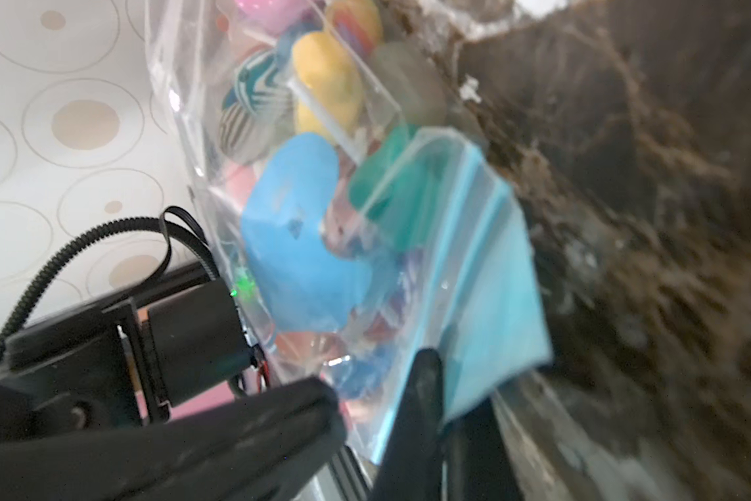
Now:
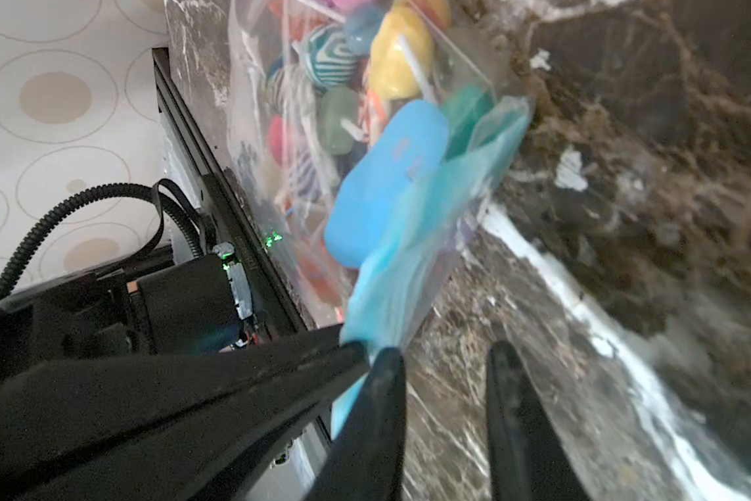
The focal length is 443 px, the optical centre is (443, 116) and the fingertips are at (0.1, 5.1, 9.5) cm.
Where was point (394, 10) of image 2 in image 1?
[311, 33]
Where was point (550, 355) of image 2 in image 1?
[516, 449]
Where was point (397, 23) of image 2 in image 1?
[306, 51]
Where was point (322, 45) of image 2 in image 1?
[262, 73]
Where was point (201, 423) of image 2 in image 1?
out of view
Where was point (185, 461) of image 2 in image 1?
out of view
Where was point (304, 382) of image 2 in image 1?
[241, 467]
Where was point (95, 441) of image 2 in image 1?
out of view
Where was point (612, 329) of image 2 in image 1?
[578, 437]
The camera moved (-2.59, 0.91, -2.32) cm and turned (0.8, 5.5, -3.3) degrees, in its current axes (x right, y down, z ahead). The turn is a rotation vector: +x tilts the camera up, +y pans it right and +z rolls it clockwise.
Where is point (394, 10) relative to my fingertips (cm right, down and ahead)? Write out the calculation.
In image 1: (311, 33)
Lens distortion: small
Corrected for the turn = (311, 33) rotated by (-0.8, -5.5, 3.3) degrees = (269, 28)
Parallax in x = 269 - 394 = -125 px
Pixels from centre = 269 - 443 = -174 px
Depth = (focal length * move right - pixels from centre * move ahead) / parallax = (443 * (-2.59) - (-174) * (-2.32)) / (-125) = (-1147.37 - 403.68) / (-125) = -1551.05 / (-125) = 12.4 cm
Right of the camera: about -1.4 cm
Down from the camera: about -2.7 cm
From the fingertips = (right, down, depth) - fingertips = (-1.4, -2.7, 12.4) - (0.1, 5.1, 9.5) = (-1.5, -7.8, 2.9) cm
Between the fingers? no
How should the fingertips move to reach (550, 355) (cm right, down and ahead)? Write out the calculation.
In image 1: (516, 449)
Lens distortion: small
Corrected for the turn = (516, 449) rotated by (-0.8, -5.5, 3.3) degrees = (454, 458)
Parallax in y = 458 - 355 = 103 px
Pixels from centre = 458 - 116 = 342 px
Depth = (focal length * move down - pixels from centre * move ahead) / parallax = (443 * 0.91 - 342 * (-2.32)) / 103 = (403.13 - (-793.44)) / 103 = 1196.57 / 103 = 11.6 cm
Right of the camera: about 2.8 cm
Down from the camera: about 5.8 cm
From the fingertips = (right, down, depth) - fingertips = (2.8, 5.8, 11.6) - (0.1, 5.1, 9.5) = (2.7, 0.7, 2.1) cm
Between the fingers? no
